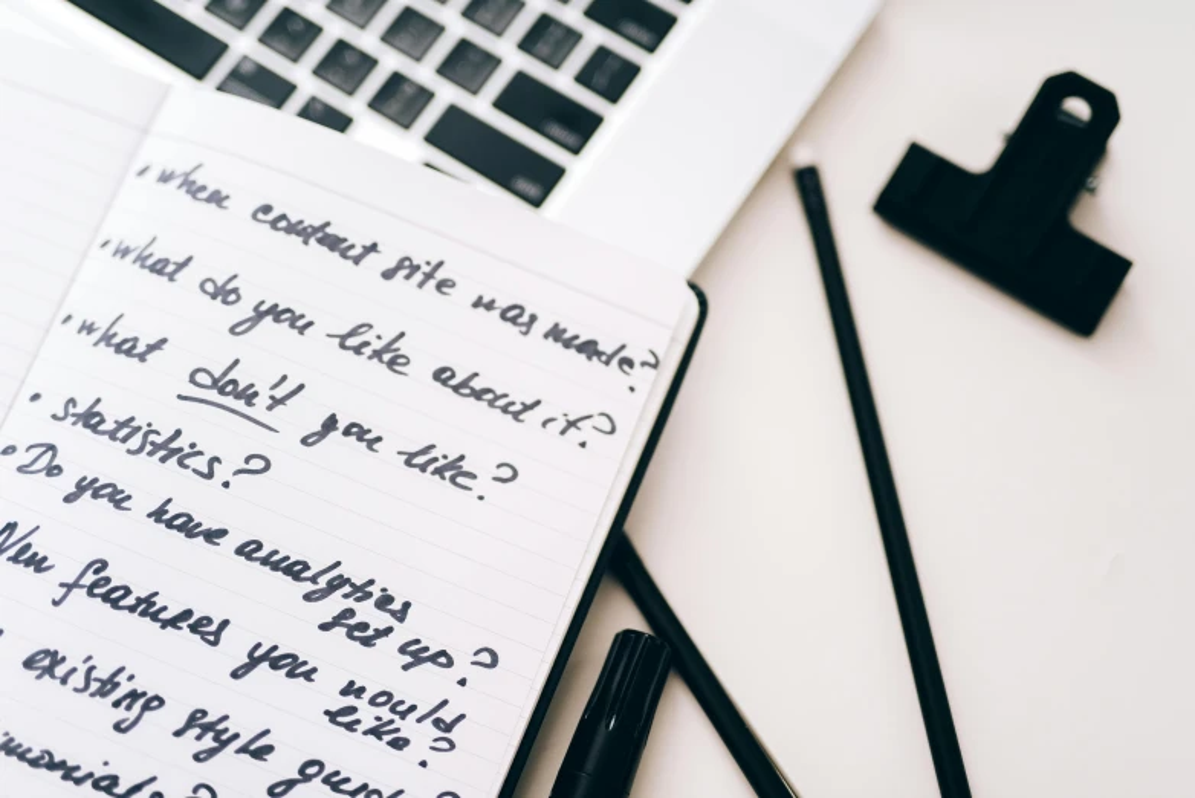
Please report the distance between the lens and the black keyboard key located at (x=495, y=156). 0.300 m
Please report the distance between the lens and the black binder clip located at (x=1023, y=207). 0.319 m
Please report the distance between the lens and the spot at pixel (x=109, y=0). 0.305 m
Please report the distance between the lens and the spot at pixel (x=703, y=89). 0.315 m
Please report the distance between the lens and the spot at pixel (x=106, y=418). 0.257 m
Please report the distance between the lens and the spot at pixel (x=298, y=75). 0.304 m
